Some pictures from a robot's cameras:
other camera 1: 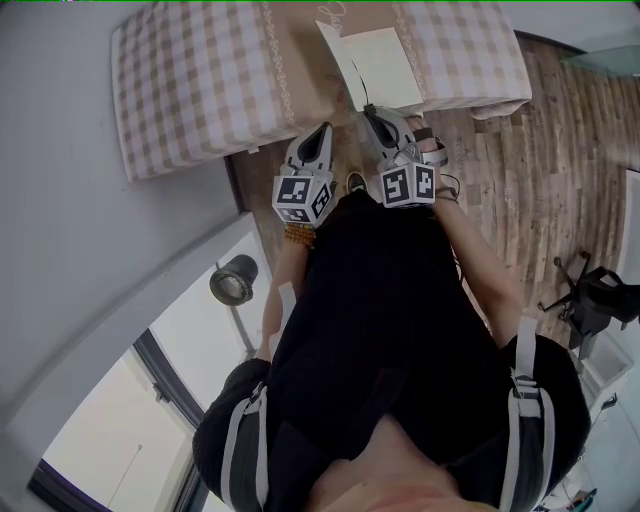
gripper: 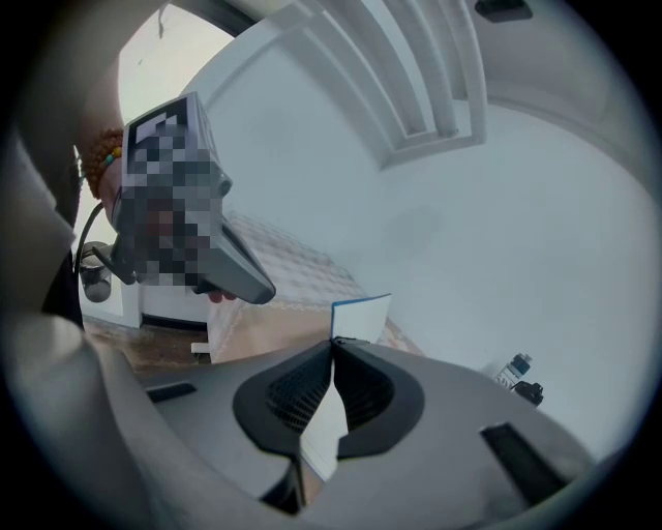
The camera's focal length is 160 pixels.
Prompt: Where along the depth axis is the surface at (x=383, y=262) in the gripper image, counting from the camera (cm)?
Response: 77.4

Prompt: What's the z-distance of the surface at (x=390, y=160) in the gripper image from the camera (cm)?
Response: 92.9

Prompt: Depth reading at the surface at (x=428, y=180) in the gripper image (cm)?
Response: 72.4

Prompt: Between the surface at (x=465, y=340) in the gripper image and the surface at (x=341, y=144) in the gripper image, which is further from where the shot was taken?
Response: surface at (x=341, y=144) in the gripper image

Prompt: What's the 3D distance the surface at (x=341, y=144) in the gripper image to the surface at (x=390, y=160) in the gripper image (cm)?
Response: 40.7

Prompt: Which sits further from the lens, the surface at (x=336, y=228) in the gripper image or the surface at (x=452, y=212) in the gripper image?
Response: surface at (x=336, y=228) in the gripper image

